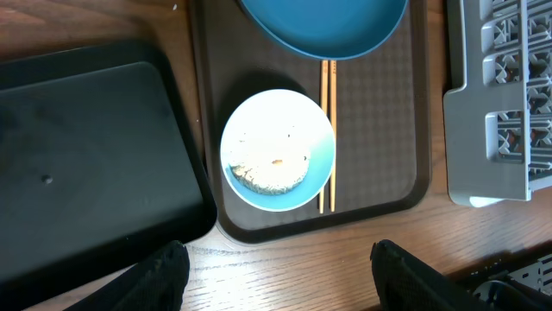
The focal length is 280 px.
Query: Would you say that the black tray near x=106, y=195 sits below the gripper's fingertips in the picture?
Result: No
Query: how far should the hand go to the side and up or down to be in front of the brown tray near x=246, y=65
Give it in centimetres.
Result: left by 3.5; up by 2.6
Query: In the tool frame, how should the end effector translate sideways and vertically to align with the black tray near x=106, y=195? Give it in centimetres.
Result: left by 16.8; down by 8.2
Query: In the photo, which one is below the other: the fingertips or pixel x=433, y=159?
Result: The fingertips
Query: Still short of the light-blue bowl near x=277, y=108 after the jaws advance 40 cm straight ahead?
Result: No
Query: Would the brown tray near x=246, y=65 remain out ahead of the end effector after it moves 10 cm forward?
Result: Yes
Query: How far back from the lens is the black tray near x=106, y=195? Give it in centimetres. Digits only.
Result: 27.3
